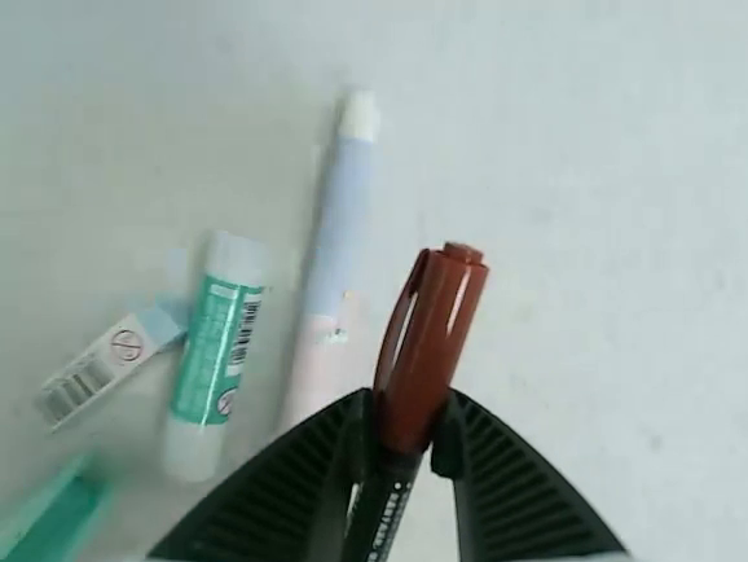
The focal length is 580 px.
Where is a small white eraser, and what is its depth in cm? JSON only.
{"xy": [110, 364], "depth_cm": 20.4}
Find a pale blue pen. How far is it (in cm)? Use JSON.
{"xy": [330, 259], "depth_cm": 20.4}
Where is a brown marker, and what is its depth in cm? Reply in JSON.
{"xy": [427, 325], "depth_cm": 12.5}
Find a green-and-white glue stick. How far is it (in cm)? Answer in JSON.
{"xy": [214, 351], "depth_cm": 19.1}
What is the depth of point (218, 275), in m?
0.192
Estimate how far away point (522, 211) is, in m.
0.204
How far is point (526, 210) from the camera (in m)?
0.205
